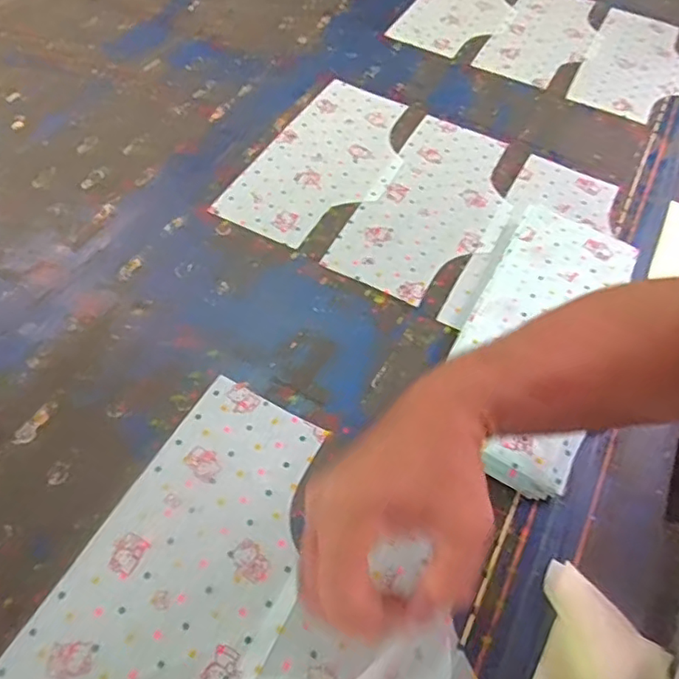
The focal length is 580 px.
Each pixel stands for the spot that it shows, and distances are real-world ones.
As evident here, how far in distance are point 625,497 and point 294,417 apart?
1.030ft

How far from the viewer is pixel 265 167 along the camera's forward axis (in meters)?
0.747

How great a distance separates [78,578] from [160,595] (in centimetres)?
6.6

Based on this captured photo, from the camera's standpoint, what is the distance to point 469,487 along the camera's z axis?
0.301 meters

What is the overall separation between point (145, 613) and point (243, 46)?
2.672 ft

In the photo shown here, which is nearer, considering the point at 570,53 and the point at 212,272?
the point at 212,272

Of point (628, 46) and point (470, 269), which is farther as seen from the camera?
point (628, 46)

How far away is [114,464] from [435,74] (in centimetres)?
73.6

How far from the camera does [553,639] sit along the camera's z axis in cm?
46.5

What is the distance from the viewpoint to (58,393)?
547 mm

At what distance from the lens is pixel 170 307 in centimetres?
61.2

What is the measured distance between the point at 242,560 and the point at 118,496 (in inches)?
4.80

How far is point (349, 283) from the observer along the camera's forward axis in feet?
2.123

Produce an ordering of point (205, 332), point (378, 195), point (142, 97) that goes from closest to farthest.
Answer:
1. point (205, 332)
2. point (378, 195)
3. point (142, 97)

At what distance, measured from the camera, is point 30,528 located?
479 millimetres

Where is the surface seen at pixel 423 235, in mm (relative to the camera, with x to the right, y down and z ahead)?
(101, -127, 701)

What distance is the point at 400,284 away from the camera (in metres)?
0.656

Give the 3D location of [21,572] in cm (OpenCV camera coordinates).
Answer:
(-25.1, 18.3, 46.0)

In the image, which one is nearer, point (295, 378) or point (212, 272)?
point (295, 378)

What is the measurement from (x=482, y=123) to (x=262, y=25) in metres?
0.412

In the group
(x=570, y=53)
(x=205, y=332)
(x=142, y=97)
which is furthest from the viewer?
(x=570, y=53)

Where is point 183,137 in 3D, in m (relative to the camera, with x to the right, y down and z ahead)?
(-0.211, -0.273, 0.772)

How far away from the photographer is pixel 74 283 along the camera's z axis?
618mm
